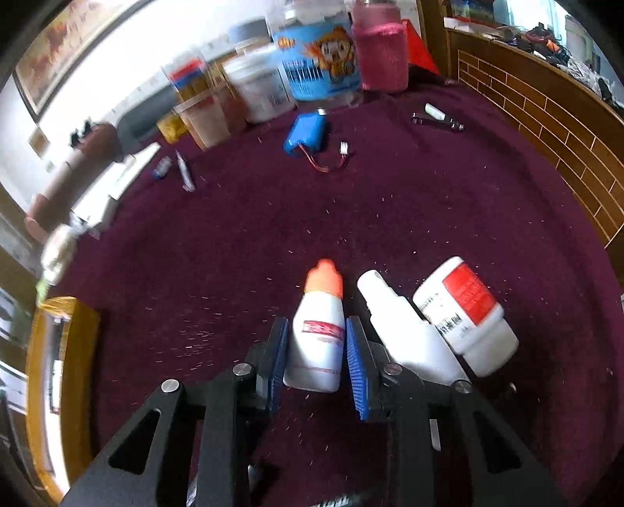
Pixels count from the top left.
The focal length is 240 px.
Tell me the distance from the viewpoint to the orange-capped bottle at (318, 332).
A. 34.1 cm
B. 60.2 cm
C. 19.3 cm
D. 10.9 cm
D.
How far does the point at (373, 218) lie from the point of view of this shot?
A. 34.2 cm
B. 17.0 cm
B.
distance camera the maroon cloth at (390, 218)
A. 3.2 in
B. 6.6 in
B.
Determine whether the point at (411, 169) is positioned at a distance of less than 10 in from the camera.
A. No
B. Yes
B.
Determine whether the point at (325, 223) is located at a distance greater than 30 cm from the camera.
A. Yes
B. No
B.
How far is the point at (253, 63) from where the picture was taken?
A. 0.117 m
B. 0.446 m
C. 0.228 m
C.
